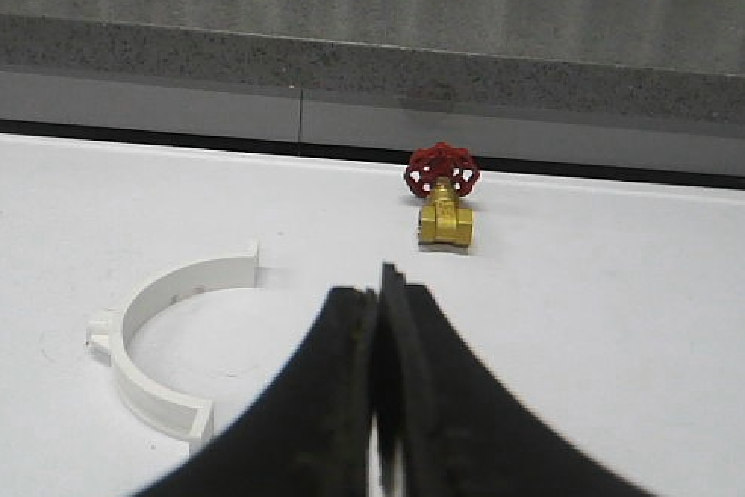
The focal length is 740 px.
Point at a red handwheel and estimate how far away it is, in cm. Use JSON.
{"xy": [432, 162], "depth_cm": 51.4}
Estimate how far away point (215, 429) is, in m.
0.336
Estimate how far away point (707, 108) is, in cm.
55.4
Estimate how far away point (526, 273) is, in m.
0.465
